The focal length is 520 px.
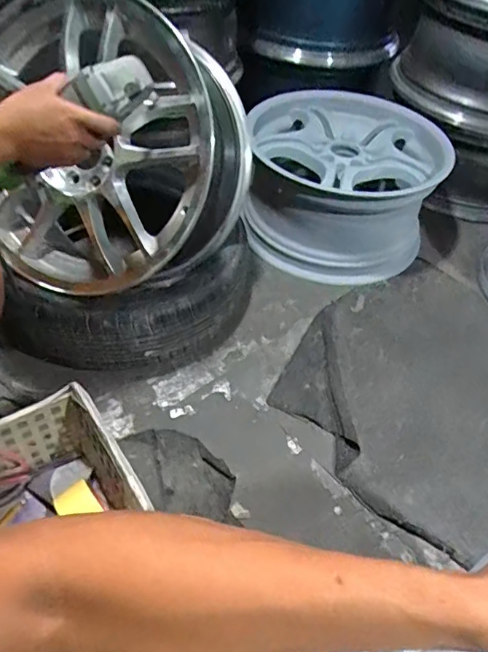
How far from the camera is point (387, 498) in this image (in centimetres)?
82.1

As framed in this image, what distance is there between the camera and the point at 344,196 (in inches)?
43.25

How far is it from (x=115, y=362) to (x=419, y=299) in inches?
26.34

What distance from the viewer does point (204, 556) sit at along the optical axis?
0.866 feet

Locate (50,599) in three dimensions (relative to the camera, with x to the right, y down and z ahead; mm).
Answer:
(-92, 129, 246)

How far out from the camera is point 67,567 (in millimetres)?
249

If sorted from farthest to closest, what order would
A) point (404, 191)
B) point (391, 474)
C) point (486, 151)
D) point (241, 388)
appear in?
point (486, 151)
point (404, 191)
point (241, 388)
point (391, 474)

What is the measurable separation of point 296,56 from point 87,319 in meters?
1.01

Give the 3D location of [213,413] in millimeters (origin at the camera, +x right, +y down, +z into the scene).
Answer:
(-54, 153, 908)

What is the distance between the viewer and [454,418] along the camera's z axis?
3.038ft

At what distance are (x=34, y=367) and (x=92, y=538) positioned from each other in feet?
2.43

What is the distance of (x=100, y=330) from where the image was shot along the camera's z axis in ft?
2.92

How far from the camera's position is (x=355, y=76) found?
5.091ft

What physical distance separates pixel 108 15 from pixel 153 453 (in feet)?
2.20

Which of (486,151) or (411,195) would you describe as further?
(486,151)

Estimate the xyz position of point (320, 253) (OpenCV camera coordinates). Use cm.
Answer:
(17.1, -16.2, 116.1)

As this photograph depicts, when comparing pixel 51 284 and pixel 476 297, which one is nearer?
pixel 51 284

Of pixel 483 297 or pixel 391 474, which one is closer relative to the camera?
pixel 391 474

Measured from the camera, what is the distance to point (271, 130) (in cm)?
126.1

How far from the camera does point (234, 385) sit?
95.1 centimetres

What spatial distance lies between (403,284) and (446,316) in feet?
0.40

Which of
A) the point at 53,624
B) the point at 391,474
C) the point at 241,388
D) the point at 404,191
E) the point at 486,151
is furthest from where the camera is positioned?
the point at 486,151

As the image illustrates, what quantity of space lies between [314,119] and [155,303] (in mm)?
684
